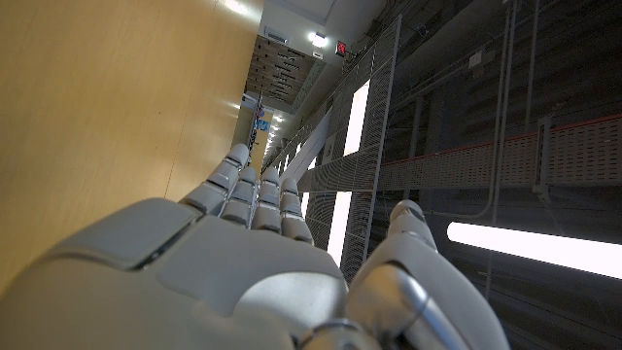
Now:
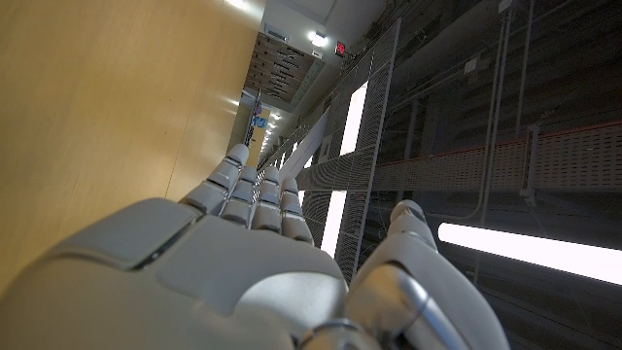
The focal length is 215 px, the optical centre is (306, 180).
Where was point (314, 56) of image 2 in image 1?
[315, 57]
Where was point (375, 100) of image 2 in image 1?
[378, 98]
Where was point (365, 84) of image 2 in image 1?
[367, 82]
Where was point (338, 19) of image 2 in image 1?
[338, 19]
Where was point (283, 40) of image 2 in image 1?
[283, 42]
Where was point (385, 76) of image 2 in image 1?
[387, 73]
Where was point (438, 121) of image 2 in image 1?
[444, 117]
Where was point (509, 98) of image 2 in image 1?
[517, 91]
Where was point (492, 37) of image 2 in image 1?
[497, 28]
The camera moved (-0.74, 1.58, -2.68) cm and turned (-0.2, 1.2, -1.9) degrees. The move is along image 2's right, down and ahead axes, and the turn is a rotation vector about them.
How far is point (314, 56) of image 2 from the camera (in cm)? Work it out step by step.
In image 1: (315, 57)
Lens distortion: small, but non-square pixels can throw off triangulation
Depth by eye ≈ 539.6 cm
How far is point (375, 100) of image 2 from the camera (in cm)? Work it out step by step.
In image 1: (378, 98)
Lens distortion: small, but non-square pixels can throw off triangulation
Depth by eye ≈ 326.6 cm
